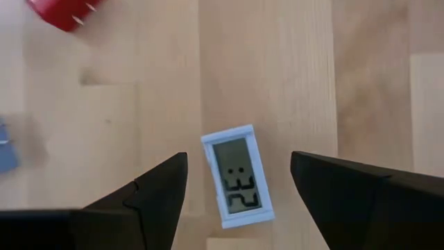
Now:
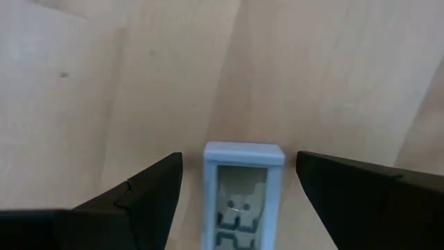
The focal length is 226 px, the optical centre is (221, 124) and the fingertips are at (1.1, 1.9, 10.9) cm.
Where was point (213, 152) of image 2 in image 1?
[206, 137]
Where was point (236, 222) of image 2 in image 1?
[238, 183]
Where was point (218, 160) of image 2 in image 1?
[211, 140]
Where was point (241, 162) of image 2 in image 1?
[226, 138]
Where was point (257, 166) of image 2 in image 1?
[237, 137]
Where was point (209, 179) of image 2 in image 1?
[210, 157]
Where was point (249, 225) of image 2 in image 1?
[247, 183]
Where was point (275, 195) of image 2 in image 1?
[257, 156]
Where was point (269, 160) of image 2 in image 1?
[243, 131]
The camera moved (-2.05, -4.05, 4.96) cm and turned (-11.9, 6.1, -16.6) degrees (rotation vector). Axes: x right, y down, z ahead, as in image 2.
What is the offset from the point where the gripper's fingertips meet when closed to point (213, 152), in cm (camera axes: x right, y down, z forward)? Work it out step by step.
In image 1: (206, 137)
Lens distortion: small
With the camera's turn undone = (206, 137) rotated by (11.9, -6.1, 16.6) degrees = (185, 82)
Disparity in y = 82 - 152 = -70 px
Pixels from centre = 82 - 124 = -42 px
Depth = (focal length · move down - pixels from centre · move ahead) / disparity = (226 · (-4.05) - (-42) · 4.96) / (-70) = (-915.3 - (-208.32)) / (-70) = -706.98 / (-70) = 10.1 cm
Right of the camera = (x - centre x) · depth / focal length = (213 - 221) · 10.1 / 226 = -0.4 cm
Down from the camera = (y - centre y) · depth / focal length = (152 - 124) · 10.1 / 226 = 1.3 cm
Offset = (right, down, depth) - fingertips = (-0.4, 1.3, 10.1) - (1.1, 1.9, 10.9) = (-1.5, -0.6, -0.8) cm
Between the fingers? yes
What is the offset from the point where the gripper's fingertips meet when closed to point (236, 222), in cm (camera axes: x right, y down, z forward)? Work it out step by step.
In image 1: (238, 183)
Lens distortion: small
With the camera's turn undone = (238, 183) rotated by (11.9, -6.1, 16.6) degrees = (204, 134)
Disparity in y = 134 - 222 = -88 px
Pixels from centre = 134 - 124 = 10 px
Depth = (focal length · move down - pixels from centre · move ahead) / disparity = (226 · (-4.05) - 10 · 4.96) / (-88) = (-915.3 - 49.6) / (-88) = -964.9 / (-88) = 11.0 cm
Right of the camera = (x - centre x) · depth / focal length = (236 - 221) · 11.0 / 226 = 0.7 cm
Down from the camera = (y - centre y) · depth / focal length = (222 - 124) · 11.0 / 226 = 4.8 cm
Offset = (right, down, depth) - fingertips = (0.7, 4.8, 11.0) - (1.1, 1.9, 10.9) = (-0.4, 2.9, 0.1) cm
Between the fingers? no
